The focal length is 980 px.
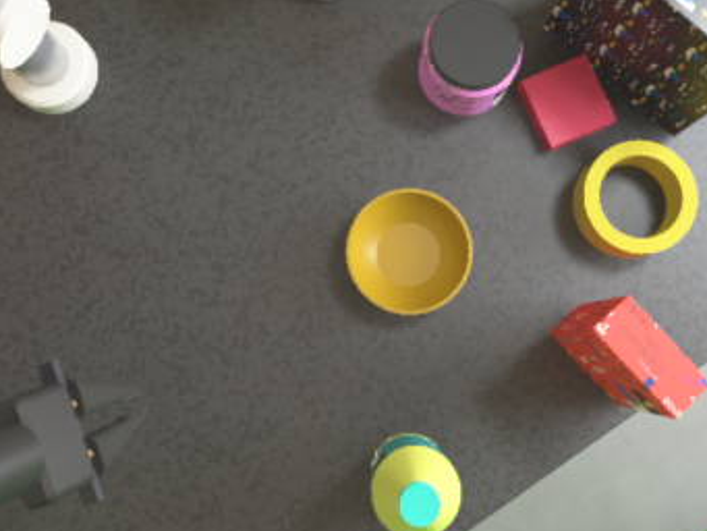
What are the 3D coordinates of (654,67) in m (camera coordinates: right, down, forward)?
(0.258, -0.170, 0.823)

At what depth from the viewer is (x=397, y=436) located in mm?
885

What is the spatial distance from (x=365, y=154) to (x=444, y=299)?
0.159m

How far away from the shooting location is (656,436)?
1504 mm

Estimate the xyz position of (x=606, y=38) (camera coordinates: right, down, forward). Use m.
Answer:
(0.223, -0.200, 0.843)

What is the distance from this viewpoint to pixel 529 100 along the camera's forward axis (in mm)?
897

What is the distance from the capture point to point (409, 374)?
2.955ft

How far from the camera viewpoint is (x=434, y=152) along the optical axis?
3.009 ft

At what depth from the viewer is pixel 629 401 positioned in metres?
0.828

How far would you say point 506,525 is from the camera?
149.6cm

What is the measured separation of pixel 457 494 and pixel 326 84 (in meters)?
0.399

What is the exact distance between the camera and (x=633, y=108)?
3.014 feet
